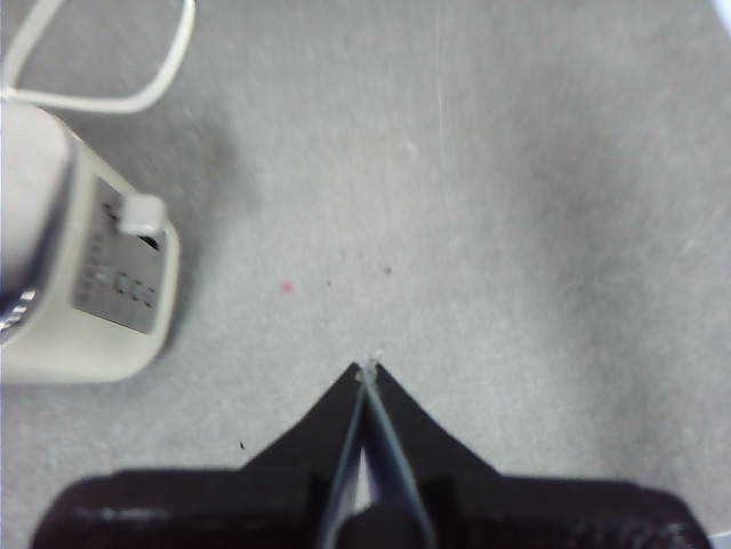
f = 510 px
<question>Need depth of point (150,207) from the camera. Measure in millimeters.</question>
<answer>about 329 millimeters</answer>
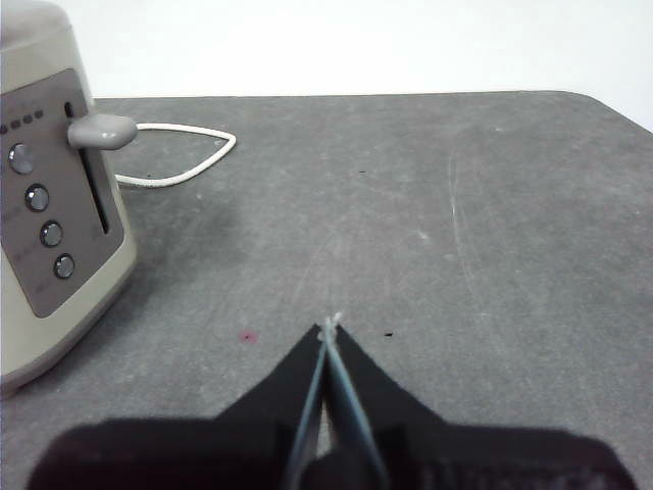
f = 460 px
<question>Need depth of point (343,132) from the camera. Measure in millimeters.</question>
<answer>about 589 millimeters</answer>
